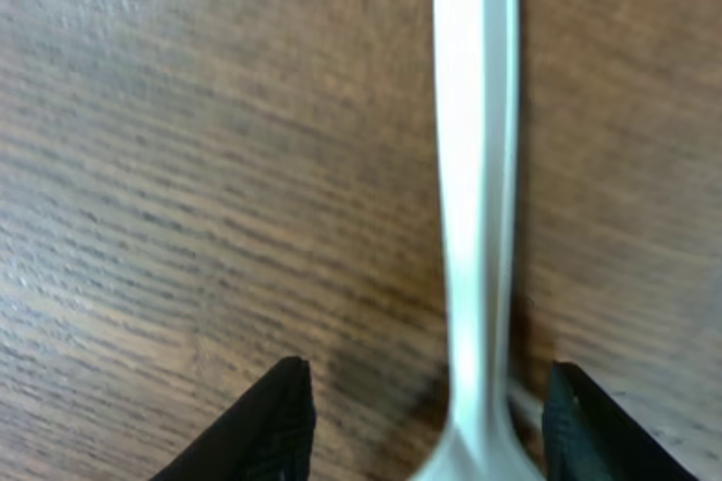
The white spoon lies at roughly 0.101 m from the camera.
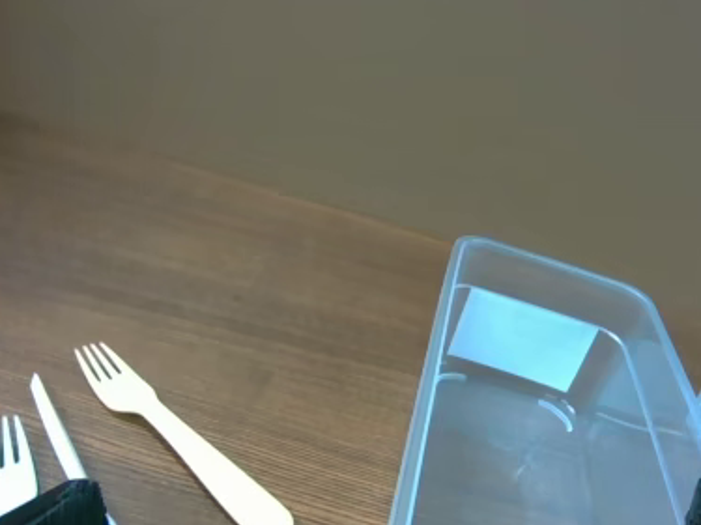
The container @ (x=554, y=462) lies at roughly 0.380 m from the camera.
